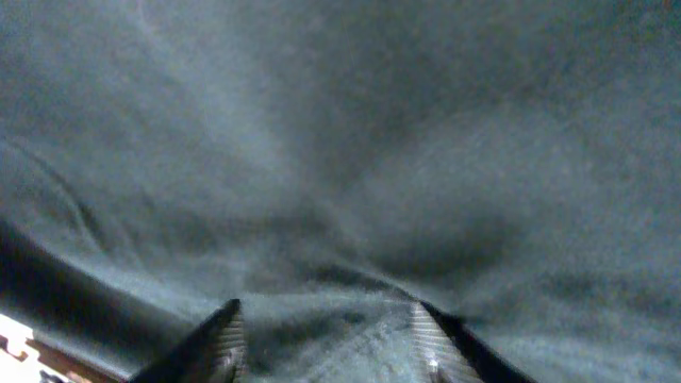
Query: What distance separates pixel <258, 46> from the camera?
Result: 0.069 meters
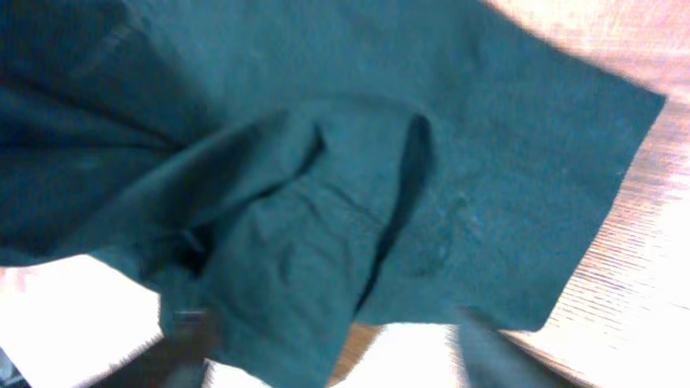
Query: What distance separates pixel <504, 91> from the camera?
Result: 0.184 meters
